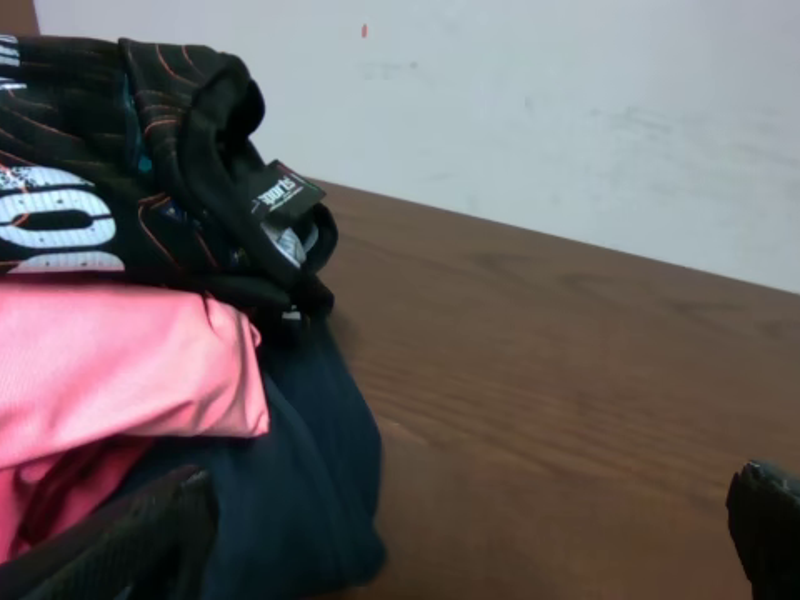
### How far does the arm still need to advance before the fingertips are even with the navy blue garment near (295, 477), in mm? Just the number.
99

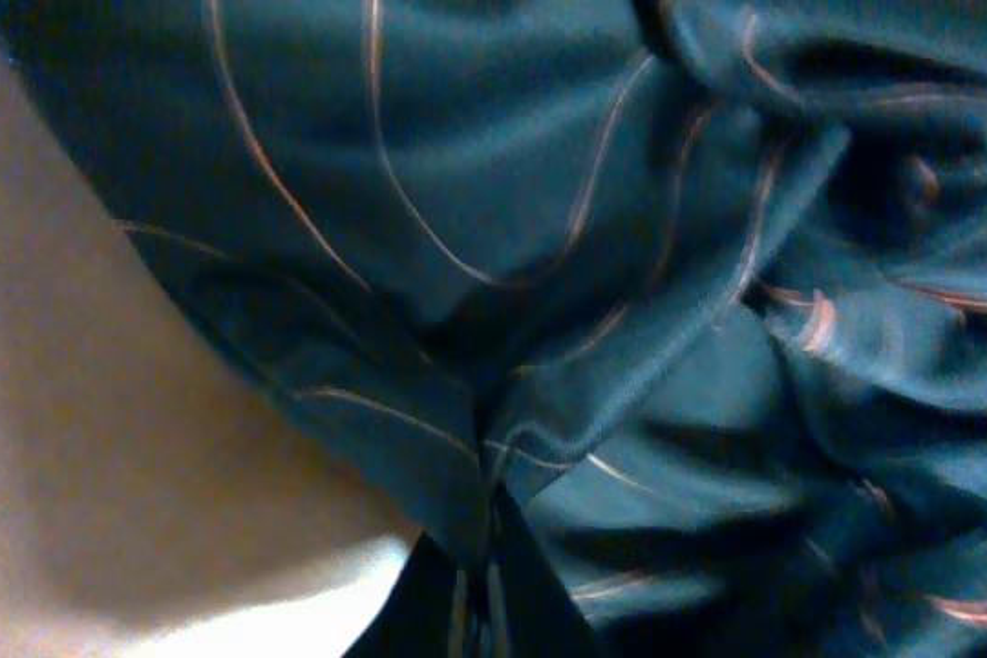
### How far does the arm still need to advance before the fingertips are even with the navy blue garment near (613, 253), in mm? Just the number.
23

